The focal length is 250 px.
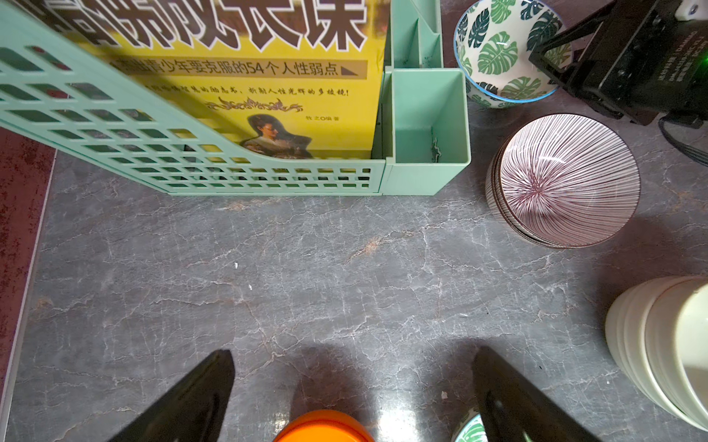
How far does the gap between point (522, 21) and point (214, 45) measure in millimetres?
334

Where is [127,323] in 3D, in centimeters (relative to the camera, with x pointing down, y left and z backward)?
(10.9, 25.0, -27.6)

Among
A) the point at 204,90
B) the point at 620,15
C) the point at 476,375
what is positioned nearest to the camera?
the point at 476,375

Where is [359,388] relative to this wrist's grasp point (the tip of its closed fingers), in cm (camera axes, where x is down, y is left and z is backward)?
(11.5, -0.8, -16.5)

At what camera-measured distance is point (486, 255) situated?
0.917ft

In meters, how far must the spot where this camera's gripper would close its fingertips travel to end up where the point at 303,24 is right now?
0.13

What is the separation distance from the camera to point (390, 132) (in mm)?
213

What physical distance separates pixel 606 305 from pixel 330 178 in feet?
1.06

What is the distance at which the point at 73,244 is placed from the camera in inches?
11.51

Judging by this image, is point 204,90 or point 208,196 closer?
point 204,90

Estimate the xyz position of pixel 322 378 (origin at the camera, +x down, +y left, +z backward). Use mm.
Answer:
(157, 31, -262)

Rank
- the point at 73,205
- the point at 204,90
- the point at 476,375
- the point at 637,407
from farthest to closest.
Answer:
the point at 73,205, the point at 637,407, the point at 204,90, the point at 476,375

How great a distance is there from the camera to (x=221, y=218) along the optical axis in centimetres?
29.3

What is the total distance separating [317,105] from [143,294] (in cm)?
28.5

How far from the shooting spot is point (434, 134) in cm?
29.0

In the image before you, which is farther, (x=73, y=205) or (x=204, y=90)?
(x=73, y=205)

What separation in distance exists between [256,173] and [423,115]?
188mm

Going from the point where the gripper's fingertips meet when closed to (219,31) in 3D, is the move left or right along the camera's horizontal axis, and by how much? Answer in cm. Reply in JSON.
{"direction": "left", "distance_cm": 5.9}

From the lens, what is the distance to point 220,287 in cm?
28.0

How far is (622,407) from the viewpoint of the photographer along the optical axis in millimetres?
252

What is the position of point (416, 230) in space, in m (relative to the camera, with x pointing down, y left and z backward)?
(0.012, -0.074, -0.285)

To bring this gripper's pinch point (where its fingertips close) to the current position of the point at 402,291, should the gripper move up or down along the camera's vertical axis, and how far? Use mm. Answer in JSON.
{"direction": "down", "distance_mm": 25}

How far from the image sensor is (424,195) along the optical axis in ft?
0.96

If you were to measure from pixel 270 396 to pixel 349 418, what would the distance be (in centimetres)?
9.5

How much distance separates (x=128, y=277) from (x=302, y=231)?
20.4 centimetres

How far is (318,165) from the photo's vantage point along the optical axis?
0.21 m

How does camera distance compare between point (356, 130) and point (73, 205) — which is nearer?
point (356, 130)
